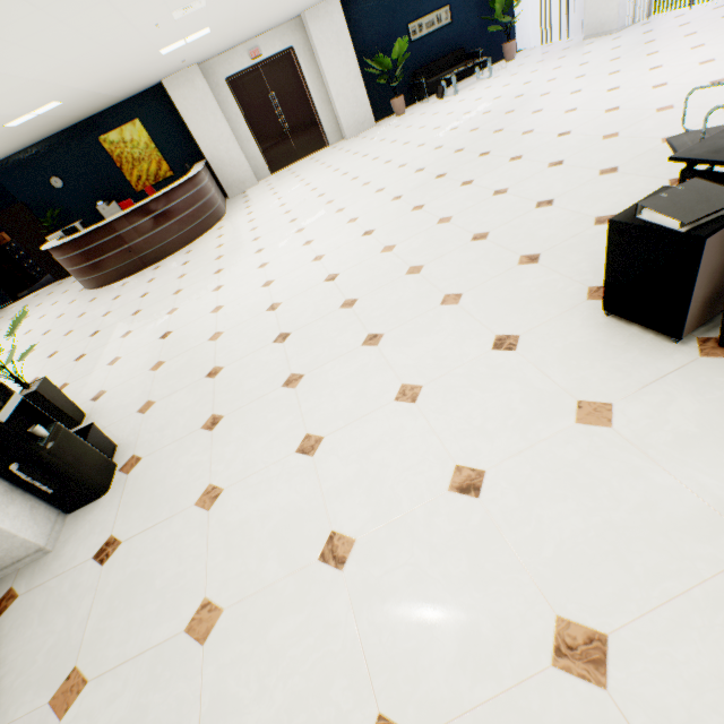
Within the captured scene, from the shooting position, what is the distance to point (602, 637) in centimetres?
127

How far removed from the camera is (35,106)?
605 centimetres

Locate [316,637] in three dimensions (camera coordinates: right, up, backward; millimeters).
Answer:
(-201, -1209, -1589)

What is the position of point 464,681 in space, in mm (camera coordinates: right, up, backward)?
(372, -1162, -1316)

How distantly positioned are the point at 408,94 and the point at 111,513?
1317 cm

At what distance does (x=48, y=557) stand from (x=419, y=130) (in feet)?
31.4

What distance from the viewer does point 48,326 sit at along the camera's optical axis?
7391 millimetres

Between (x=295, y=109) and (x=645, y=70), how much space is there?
339 inches

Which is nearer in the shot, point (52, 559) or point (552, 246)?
point (52, 559)

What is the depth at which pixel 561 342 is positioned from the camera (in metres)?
2.30

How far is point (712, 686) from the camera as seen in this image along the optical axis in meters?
1.11

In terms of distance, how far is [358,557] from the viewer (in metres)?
1.78

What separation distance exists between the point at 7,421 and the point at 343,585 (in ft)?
8.14

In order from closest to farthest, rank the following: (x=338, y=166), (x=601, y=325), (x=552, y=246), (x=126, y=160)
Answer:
1. (x=601, y=325)
2. (x=552, y=246)
3. (x=338, y=166)
4. (x=126, y=160)

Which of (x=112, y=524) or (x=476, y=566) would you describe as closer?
(x=476, y=566)

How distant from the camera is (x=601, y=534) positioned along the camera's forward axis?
1.49m

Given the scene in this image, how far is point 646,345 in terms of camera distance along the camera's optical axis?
2064mm

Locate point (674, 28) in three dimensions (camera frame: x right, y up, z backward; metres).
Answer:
(5.93, 6.32, -6.86)

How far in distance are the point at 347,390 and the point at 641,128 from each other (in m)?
4.68

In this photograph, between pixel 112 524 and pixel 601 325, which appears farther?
pixel 112 524

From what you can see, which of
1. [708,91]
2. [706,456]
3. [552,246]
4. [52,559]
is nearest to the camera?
[706,456]

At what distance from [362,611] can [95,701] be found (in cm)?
138

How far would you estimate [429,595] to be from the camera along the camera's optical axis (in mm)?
1552
